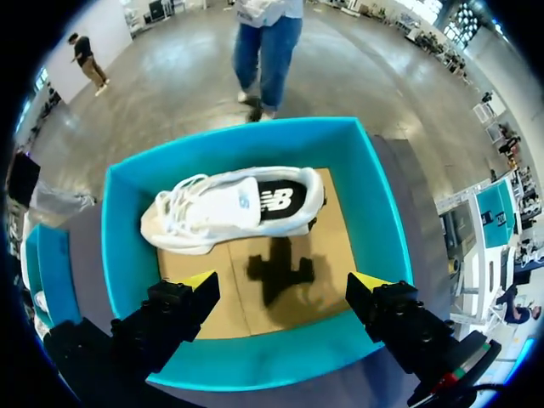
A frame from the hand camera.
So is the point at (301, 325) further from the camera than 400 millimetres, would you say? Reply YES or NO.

NO

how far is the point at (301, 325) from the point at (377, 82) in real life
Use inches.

106.5 inches

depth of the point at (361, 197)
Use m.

0.249 metres

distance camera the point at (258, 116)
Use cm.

129.5 centimetres

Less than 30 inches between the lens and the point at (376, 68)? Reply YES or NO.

NO

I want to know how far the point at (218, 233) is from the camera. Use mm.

200 millimetres

